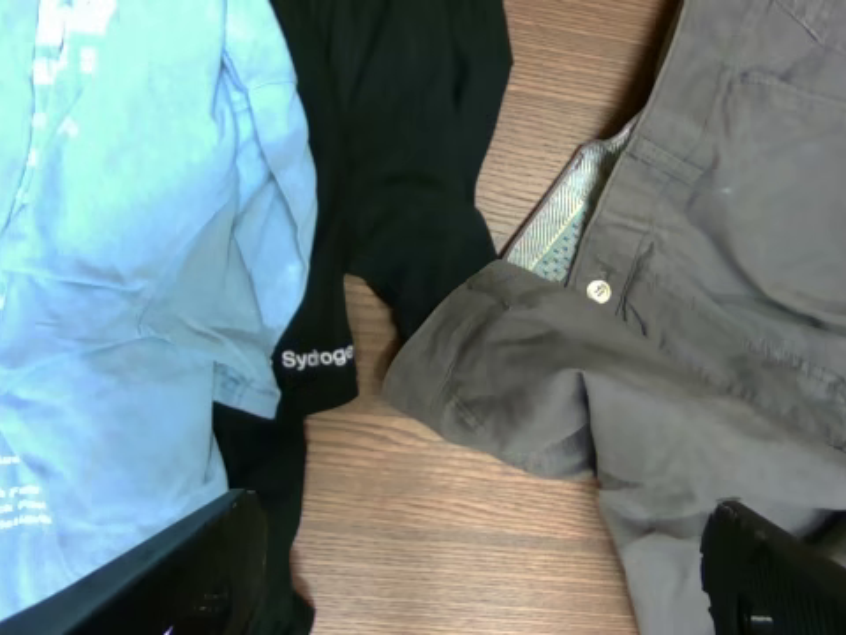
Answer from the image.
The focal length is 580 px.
So how far away from us is the blue shirt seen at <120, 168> in this picture? -> 300 mm
Which side of the fingers is the blue shirt on, and how far over? -> left: 195 mm
To grab the pale button seen at <598, 288>, do I steer left or right? -> right
As viewed from the wrist camera, by how much is the blue shirt above or below the gripper's line? -> up: 11 mm
120 mm forward along the gripper axis — would that still leave it short of the pale button seen at <598, 288>? (Y/N) -> Y
